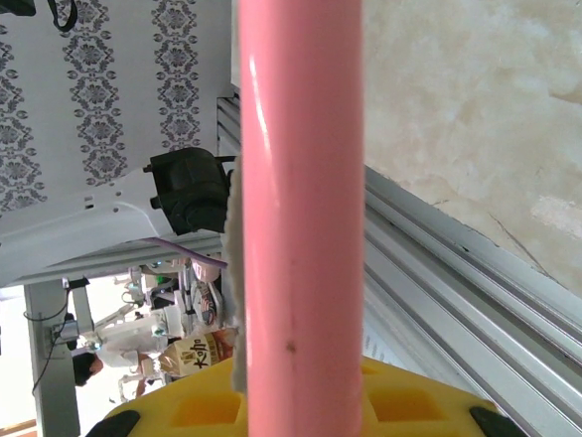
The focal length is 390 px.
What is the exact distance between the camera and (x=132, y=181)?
1.312 ft

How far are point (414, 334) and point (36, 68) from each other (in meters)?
0.641

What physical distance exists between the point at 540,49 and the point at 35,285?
91.8 centimetres

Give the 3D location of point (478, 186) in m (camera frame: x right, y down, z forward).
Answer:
(0.110, -0.019, 0.227)

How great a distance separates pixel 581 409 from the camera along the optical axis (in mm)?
186

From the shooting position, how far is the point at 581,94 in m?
0.171

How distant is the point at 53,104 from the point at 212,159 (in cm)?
36.4

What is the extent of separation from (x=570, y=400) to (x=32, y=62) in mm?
731

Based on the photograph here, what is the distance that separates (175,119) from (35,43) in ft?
0.745

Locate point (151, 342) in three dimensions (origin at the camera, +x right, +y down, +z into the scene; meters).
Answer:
(-0.482, 0.427, 1.349)

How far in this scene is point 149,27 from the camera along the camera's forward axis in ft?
2.044

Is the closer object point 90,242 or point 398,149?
point 398,149

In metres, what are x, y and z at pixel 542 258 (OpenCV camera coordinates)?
(0.129, 0.021, 0.197)

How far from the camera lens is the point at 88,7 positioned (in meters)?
0.580

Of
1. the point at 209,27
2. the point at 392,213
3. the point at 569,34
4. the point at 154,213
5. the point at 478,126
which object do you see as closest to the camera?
the point at 569,34

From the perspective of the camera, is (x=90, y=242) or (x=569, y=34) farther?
(x=90, y=242)

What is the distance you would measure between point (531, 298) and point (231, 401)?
0.210 meters

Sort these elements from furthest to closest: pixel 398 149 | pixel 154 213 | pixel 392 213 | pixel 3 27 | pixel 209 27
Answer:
pixel 209 27, pixel 3 27, pixel 154 213, pixel 392 213, pixel 398 149

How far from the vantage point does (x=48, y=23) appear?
569 millimetres

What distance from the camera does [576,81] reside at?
17.2 cm

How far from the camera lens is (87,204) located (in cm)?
38.7

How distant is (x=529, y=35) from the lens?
0.188m

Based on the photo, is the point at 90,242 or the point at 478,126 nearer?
the point at 478,126
